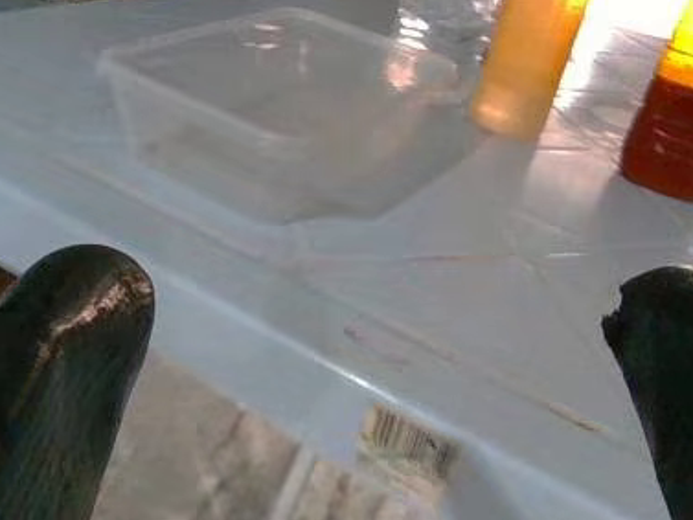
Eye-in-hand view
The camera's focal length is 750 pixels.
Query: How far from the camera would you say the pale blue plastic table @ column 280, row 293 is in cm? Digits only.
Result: 26.5
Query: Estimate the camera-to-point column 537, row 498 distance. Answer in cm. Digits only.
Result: 21.1
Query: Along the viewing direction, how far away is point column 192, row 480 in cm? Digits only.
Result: 107.1
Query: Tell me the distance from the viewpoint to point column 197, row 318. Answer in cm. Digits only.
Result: 25.5
